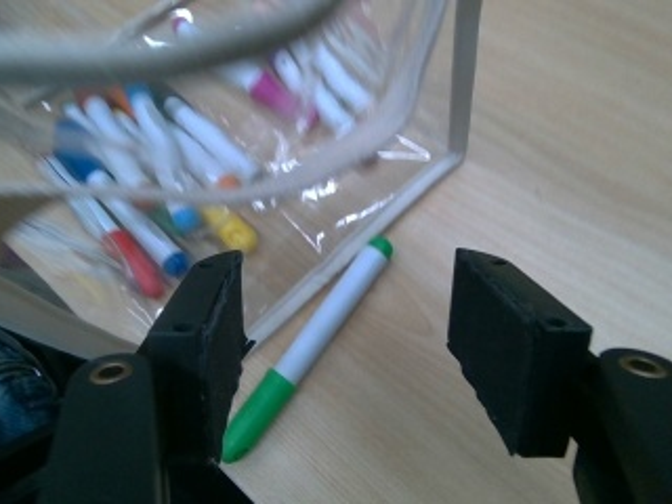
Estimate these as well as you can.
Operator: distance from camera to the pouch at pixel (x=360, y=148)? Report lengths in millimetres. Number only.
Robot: 279
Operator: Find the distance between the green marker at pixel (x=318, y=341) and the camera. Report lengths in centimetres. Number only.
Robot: 22.6
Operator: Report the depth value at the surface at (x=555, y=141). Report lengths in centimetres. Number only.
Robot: 27.5
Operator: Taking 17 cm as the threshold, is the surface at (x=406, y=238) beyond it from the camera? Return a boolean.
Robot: true
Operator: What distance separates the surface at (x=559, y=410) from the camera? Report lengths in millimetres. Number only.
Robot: 75
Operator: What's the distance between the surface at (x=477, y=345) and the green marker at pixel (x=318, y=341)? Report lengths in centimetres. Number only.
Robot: 14.3
